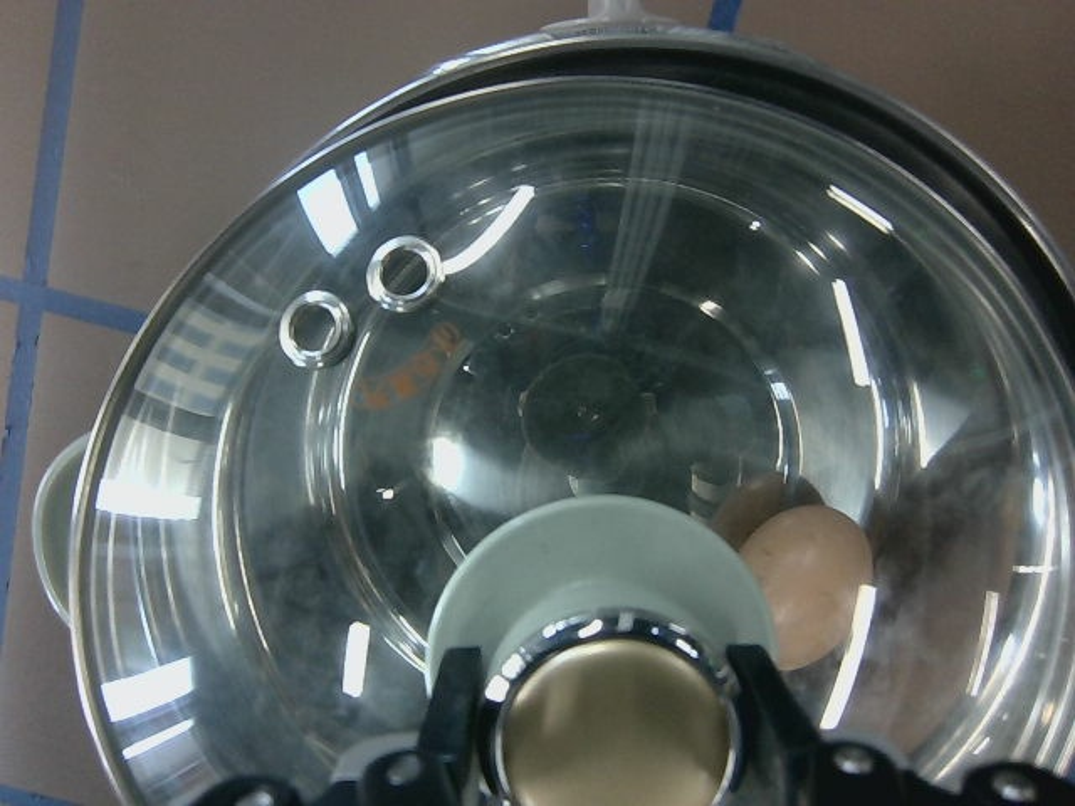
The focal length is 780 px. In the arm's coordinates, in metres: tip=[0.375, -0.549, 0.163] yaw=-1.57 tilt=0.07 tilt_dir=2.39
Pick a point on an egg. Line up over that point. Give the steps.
Egg: pixel (808, 554)
Where the gripper would land: (600, 689)
Gap right in the picture ~ 0.070 m
Gap up in the picture ~ -0.005 m (measured parallel to the ground, though from here the point appears above the landing spot)
Picture right, in the arm's axes = (cos(yaw), sin(yaw)) = (cos(-1.57), sin(-1.57)) = (0.001, -1.000)
Picture up, in the arm's axes = (-sin(yaw), cos(yaw)) = (1.000, 0.001)
Move = gap right * picture right + gap up * picture up = 0.070 * (0.001, -1.000) + (-0.005) * (1.000, 0.001) = (-0.005, -0.070) m
New position = tip + move = (0.375, -0.549) + (-0.005, -0.070) = (0.370, -0.619) m
Distance to move = sqrt((-0.005)**2 + (-0.070)**2) = 0.070 m
Lined up already (within 0.02 m)? 0.070 >= 0.02, so no
